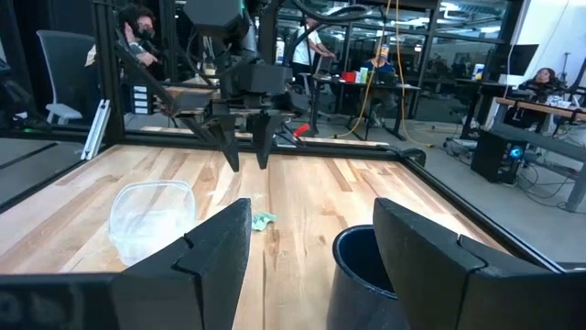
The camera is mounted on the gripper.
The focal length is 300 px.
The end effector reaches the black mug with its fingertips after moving 40 mm right, 110 mm down and 59 mm forward.
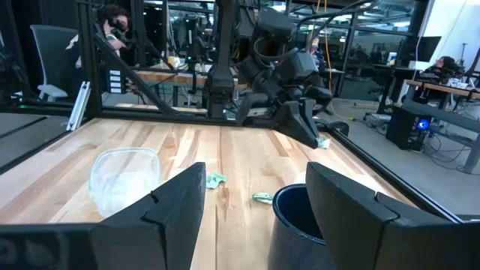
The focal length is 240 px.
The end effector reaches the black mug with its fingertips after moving 35 mm right, 90 mm down and 43 mm forward.
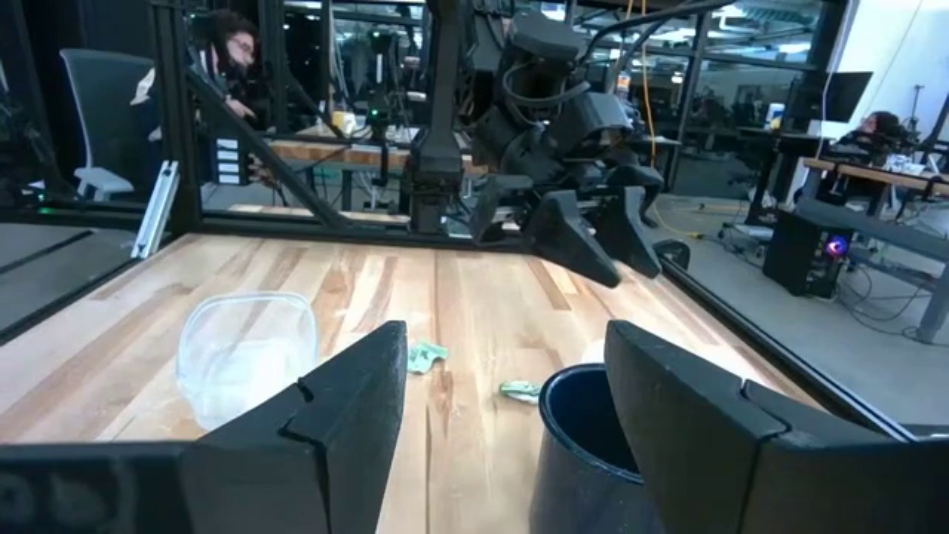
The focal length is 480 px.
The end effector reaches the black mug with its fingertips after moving 35 mm right, 92 mm down and 43 mm forward.
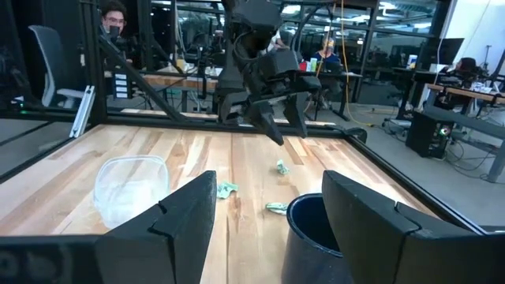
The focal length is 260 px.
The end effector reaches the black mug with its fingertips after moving 36 mm right, 93 mm down and 46 mm forward.
